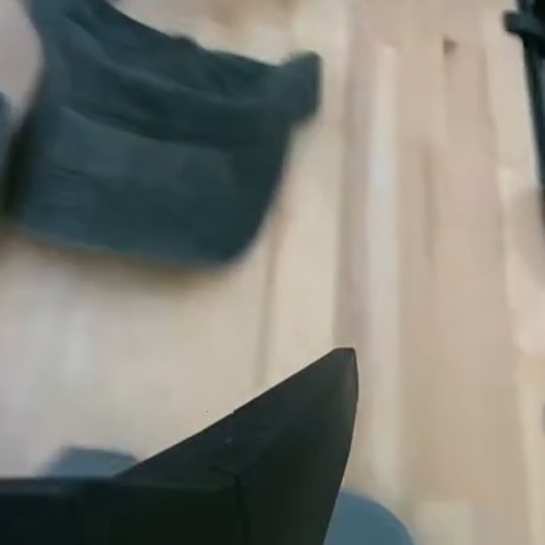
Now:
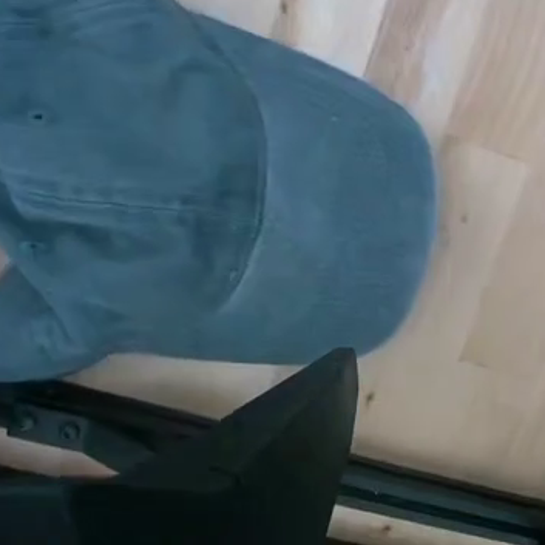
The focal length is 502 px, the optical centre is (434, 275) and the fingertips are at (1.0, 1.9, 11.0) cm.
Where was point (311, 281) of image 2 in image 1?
out of view
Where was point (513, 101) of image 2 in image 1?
[438, 459]
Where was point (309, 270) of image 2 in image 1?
out of view
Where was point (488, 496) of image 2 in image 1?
out of view
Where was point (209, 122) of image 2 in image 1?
out of view
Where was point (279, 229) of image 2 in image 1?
out of view
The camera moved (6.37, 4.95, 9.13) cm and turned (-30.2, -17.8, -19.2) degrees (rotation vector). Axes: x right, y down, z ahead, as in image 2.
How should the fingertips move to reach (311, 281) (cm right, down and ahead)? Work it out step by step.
Same point in image 1: out of view, so can't triangulate
Depth by eye ≈ 25.6 cm
Right of the camera = (x − centre x) × depth ÷ focal length = (311 − 434) × 25.6 ÷ 502 = -6.3 cm
Down from the camera = (y − centre y) × depth ÷ focal length = (281 − 275) × 25.6 ÷ 502 = 0.3 cm
From the fingertips = (right, down, depth) − fingertips = (-6.3, 0.3, 25.6) − (1.0, 1.9, 11.0) = (-7.3, -1.6, 14.6) cm
Between the fingers? no
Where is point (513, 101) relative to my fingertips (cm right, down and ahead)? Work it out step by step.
Same point in image 1: (438, 459)
Lens distortion: small
Without the rotation = (438, 459) rotated by (30.2, 17.8, 19.2) degrees = (579, 209)
Shift in y = 209 − 101 = 108 px
Pixels from centre = 209 − 275 = -66 px
Depth = (focal length × move down − pixels from centre × move ahead) ÷ shift = (502 × 4.95 − (-66) × 9.13) ÷ 108 = (2484.9 − (-602.58)) ÷ 108 = 3087.48 ÷ 108 = 28.6 cm
Right of the camera = (x − centre x) × depth ÷ focal length = (513 − 434) × 28.6 ÷ 502 = 4.5 cm
Down from the camera = (y − centre y) × depth ÷ focal length = (101 − 275) × 28.6 ÷ 502 = -9.9 cm
From the fingertips = (right, down, depth) − fingertips = (4.5, -9.9, 28.6) − (1.0, 1.9, 11.0) = (3.5, -11.8, 17.6) cm
Between the fingers? no
